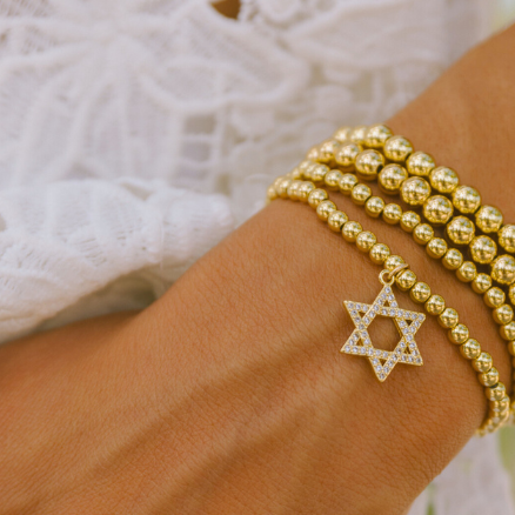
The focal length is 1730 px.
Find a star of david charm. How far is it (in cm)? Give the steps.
Position in the image: (366, 340)
Edges: (372, 302), (396, 363)
Span in the image = √((396 − 372)² + (363 − 302)²) = 66 px
Actual span ≈ 1.1 cm
Distance from the camera = focal length × actual span ÷ span in the image = 1730 × 1.1 ÷ 66 = 28.8 cm
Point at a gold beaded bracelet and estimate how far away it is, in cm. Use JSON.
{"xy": [485, 246], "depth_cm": 30.0}
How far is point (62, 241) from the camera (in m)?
0.303
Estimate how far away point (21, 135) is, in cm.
32.2
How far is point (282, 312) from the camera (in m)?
0.296
